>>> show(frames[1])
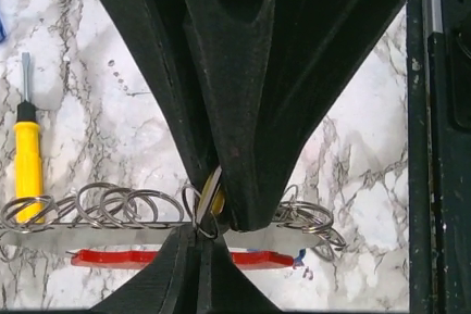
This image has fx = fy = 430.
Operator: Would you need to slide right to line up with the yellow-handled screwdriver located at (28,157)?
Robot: No.
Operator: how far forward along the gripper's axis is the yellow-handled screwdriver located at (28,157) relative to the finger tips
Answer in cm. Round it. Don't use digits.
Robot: Fourteen centimetres.
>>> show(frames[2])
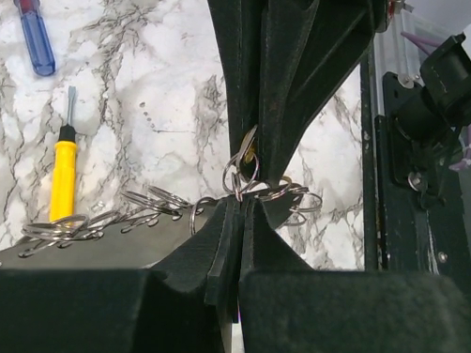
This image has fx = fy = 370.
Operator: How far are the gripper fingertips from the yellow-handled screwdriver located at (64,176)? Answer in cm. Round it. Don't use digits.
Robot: Twenty-three centimetres.
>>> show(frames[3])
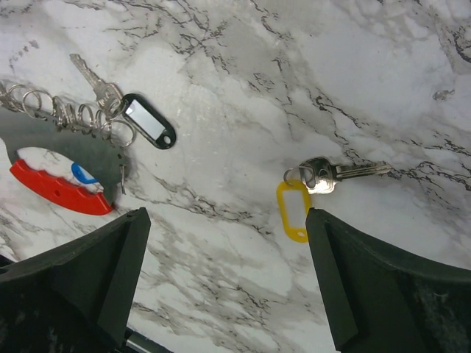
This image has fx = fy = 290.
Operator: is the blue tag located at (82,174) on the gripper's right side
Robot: No.
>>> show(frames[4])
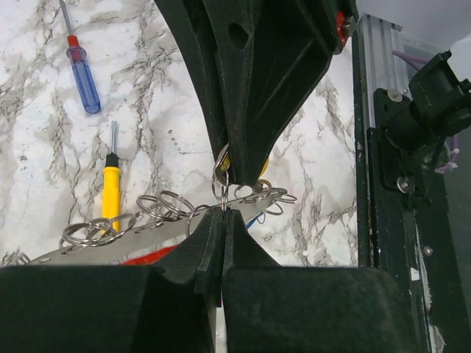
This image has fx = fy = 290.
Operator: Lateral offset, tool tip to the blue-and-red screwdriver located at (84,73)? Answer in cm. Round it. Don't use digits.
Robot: Nineteen centimetres to the left.
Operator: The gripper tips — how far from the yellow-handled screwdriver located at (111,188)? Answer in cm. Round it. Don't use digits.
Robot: Twenty-one centimetres.
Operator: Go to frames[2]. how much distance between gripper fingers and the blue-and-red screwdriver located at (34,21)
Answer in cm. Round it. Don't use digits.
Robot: Thirty-five centimetres.
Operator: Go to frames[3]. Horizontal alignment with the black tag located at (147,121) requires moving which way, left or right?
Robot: Left.
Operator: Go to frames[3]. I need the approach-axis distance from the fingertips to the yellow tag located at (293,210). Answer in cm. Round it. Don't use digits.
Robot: Three centimetres.
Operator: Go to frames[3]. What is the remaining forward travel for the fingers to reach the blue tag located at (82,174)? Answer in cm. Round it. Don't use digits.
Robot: Nine centimetres.
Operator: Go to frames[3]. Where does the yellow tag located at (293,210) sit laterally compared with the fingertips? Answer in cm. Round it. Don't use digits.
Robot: Four centimetres to the right.
